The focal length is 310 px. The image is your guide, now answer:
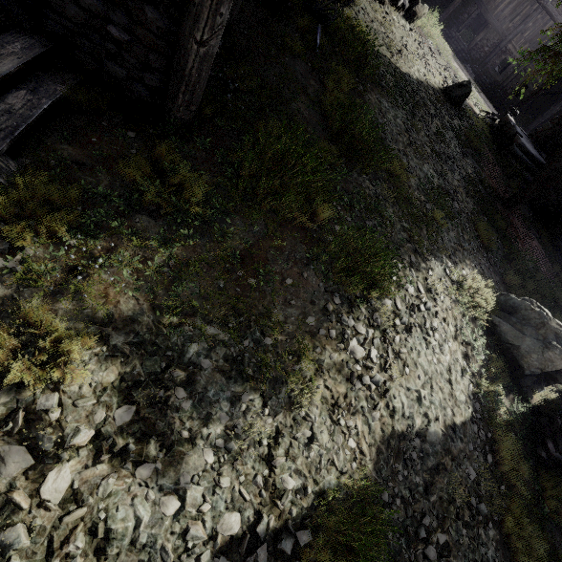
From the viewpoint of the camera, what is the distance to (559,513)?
20.1ft

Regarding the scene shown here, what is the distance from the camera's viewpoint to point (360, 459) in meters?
4.18

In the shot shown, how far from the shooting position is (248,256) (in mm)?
4511

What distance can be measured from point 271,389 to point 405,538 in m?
2.78

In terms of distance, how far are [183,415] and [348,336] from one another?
2608 millimetres

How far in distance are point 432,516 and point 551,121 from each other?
74.8ft

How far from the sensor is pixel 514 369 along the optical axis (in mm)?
7116

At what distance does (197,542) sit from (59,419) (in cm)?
176

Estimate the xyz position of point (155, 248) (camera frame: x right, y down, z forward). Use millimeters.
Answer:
(-1670, -433, 4048)

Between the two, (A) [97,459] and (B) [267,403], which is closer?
(A) [97,459]

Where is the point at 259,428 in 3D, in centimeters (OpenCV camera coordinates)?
(-26, 181, 371)

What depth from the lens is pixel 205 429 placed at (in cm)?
339

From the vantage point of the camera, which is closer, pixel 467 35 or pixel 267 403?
pixel 267 403

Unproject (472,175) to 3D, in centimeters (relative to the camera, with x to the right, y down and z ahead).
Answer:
(722, -397, 1168)

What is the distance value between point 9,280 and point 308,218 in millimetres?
3954

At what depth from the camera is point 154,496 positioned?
2882 mm

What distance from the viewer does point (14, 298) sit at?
3.02 m

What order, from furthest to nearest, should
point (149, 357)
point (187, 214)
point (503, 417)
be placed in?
point (503, 417) > point (187, 214) > point (149, 357)

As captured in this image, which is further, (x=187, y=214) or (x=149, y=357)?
(x=187, y=214)

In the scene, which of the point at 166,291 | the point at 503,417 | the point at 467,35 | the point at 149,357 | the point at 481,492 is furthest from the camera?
the point at 467,35

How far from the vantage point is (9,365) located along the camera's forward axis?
2776 mm

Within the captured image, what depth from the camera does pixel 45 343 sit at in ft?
9.28

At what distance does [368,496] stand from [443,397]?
2472 mm
